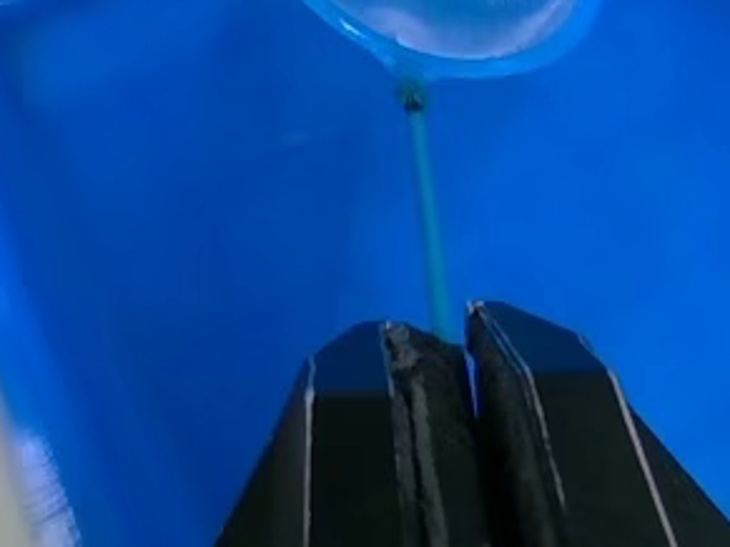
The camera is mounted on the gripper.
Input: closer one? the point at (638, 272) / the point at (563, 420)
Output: The point at (563, 420).
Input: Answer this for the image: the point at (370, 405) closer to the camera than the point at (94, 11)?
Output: Yes.
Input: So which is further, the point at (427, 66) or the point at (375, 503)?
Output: The point at (427, 66).
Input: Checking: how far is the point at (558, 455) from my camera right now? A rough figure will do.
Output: 7 cm.
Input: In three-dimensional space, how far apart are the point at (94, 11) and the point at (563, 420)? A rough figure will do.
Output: 19 cm.
